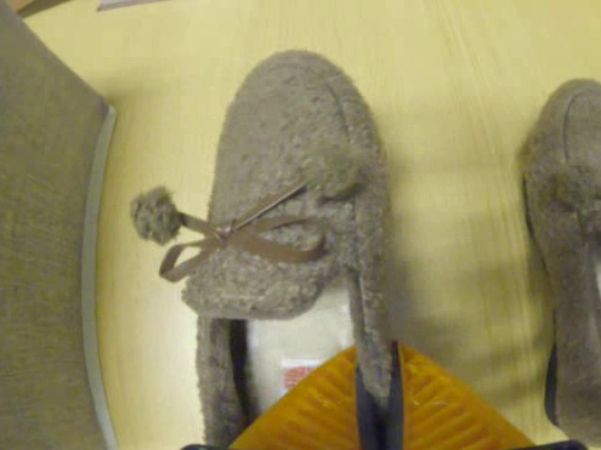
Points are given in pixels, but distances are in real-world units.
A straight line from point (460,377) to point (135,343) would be 18.6 centimeters long.
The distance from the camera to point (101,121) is 24.6 centimeters.
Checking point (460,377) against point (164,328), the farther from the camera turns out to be point (164,328).
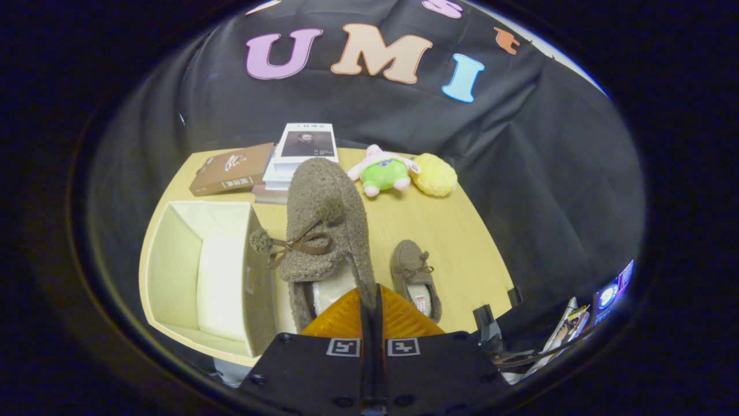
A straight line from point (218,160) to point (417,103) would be 84.0 centimeters long.
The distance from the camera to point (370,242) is 45.8 centimeters.
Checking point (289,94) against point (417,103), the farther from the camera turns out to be point (417,103).
